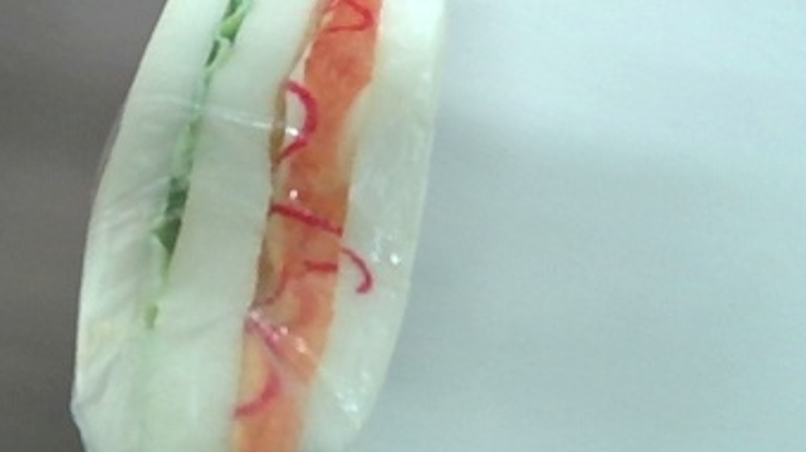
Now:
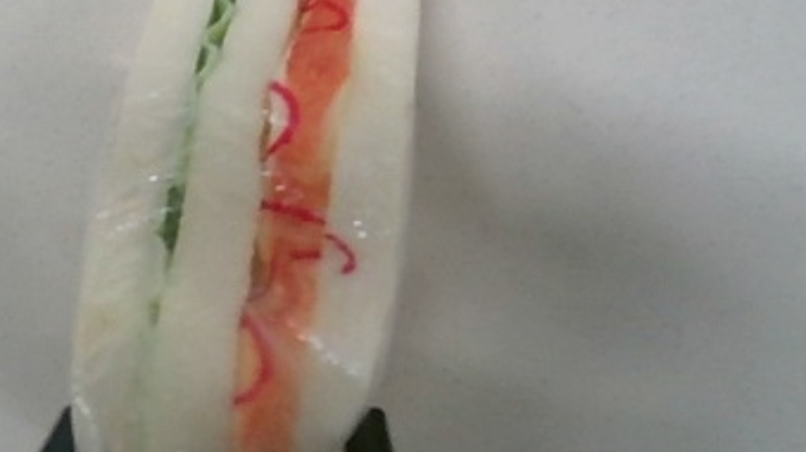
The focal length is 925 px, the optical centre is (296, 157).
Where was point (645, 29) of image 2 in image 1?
out of view
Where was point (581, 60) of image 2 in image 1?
out of view
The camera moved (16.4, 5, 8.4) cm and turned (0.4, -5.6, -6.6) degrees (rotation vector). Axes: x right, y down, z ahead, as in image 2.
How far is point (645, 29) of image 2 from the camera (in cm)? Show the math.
In image 1: out of view, so can't triangulate
Depth by eye ≈ 19.6 cm
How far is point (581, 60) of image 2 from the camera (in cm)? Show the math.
In image 1: out of view, so can't triangulate
Depth by eye ≈ 19.9 cm
